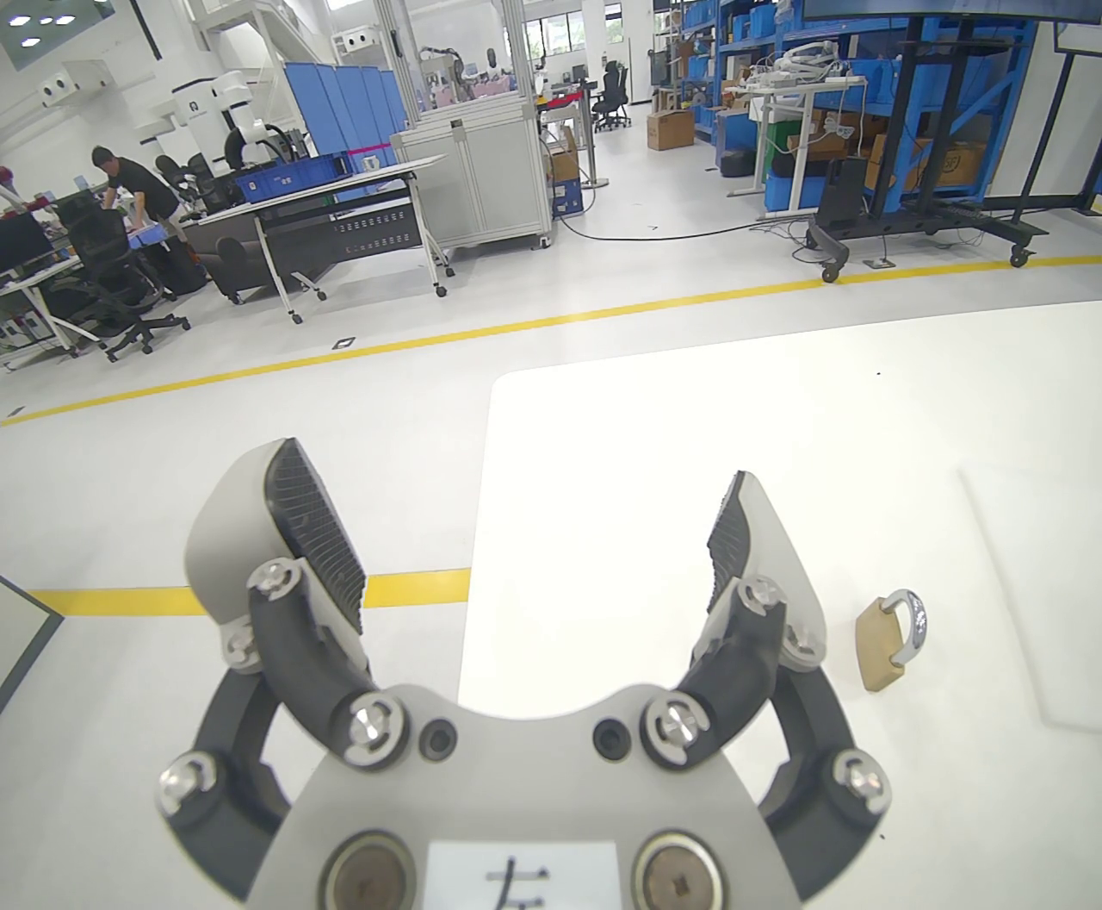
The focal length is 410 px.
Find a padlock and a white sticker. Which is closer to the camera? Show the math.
Padlock: at (885, 655), depth ≈ 21.2 cm
White sticker: at (468, 873), depth ≈ 4.5 cm
Comparison: 4.5 < 21.2
Closer to the camera: white sticker
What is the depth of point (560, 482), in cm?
37.5
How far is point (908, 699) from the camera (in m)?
0.220
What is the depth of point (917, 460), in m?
0.326
